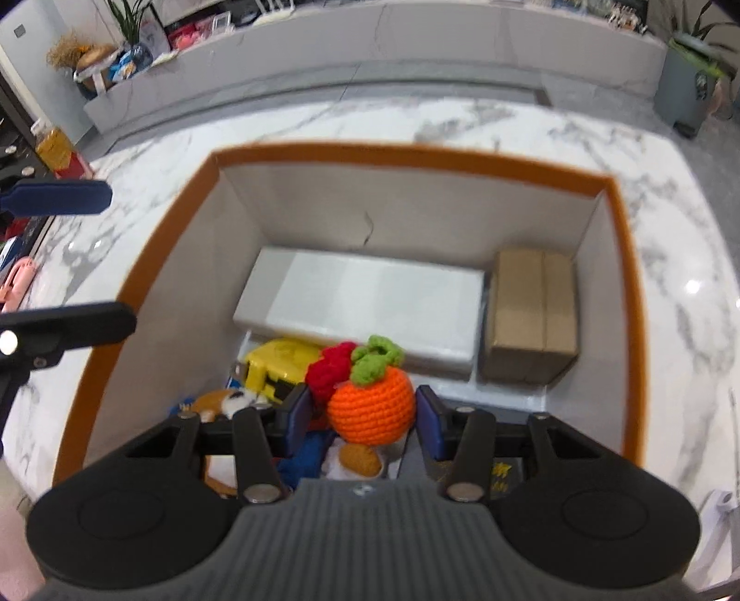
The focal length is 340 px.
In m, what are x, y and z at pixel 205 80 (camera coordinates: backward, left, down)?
(-1.465, 0.891, -1.288)

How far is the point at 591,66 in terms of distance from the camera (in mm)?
984

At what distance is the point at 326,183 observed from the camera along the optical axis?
0.187 meters

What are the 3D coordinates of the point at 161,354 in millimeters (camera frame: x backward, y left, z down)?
(-172, 116, 25)

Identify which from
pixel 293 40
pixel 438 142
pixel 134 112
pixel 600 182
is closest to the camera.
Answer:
pixel 600 182

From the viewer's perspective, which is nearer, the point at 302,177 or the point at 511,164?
the point at 511,164

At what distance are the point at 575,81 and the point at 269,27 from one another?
140.9cm

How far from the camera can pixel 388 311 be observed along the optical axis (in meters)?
0.202

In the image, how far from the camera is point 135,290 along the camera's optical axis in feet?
0.490

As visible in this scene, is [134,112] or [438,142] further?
[134,112]

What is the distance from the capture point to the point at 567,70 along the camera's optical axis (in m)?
1.059

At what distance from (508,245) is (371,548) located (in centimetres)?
18.3

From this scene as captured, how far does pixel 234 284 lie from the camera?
231 millimetres

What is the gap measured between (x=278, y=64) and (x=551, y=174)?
1.771 meters

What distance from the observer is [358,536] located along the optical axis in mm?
44

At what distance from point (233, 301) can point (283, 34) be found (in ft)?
5.386

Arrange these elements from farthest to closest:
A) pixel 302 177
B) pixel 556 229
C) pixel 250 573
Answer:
pixel 302 177
pixel 556 229
pixel 250 573

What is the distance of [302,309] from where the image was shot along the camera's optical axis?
0.212m

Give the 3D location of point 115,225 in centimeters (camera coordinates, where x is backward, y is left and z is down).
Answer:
(-37.7, 34.4, -11.8)

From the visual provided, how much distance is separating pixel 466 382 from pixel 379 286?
0.081m

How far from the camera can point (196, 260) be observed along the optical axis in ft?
0.628

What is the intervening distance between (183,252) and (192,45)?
2041mm

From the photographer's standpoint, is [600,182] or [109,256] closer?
[600,182]
